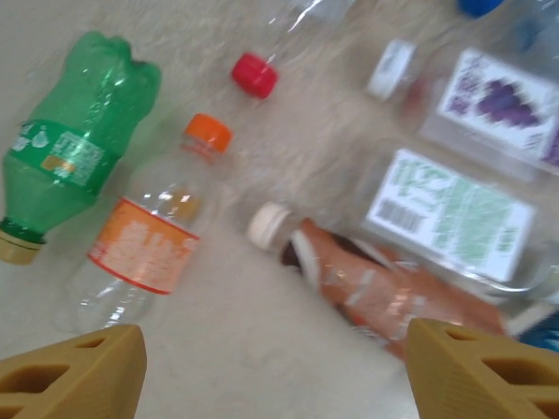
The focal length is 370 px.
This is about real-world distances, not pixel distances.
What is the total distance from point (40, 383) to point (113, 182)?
22.2 cm

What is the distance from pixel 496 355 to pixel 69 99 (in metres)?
0.25

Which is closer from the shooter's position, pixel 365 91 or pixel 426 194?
pixel 426 194

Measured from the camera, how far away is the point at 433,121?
25.3cm

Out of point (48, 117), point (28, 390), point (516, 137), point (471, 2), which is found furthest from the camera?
point (471, 2)

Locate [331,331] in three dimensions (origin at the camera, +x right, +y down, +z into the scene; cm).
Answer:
(3.7, 8.7, 26.1)

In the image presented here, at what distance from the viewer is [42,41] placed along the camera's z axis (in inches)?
11.36

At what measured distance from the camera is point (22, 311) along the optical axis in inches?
10.14

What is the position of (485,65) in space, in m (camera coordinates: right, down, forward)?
(0.140, -0.098, 0.248)

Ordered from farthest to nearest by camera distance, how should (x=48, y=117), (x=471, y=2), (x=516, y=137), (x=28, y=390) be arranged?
(x=471, y=2)
(x=516, y=137)
(x=48, y=117)
(x=28, y=390)

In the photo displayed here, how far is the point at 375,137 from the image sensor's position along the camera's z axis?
28.2 cm

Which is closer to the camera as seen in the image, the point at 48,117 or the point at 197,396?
the point at 48,117

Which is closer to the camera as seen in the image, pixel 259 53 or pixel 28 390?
pixel 28 390

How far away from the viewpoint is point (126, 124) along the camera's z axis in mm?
244

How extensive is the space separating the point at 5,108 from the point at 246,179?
0.20 metres

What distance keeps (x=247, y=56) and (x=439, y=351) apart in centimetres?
22.5

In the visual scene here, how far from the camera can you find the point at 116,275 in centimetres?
20.5

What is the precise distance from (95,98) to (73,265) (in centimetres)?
12.3

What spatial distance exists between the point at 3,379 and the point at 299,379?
21.9cm

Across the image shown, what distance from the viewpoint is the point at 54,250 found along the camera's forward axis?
26.4 cm

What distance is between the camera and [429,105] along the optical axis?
0.24 m

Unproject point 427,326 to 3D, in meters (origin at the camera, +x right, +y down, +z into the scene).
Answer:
(0.034, 0.027, 0.085)

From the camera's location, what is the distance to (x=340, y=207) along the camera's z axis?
274 millimetres
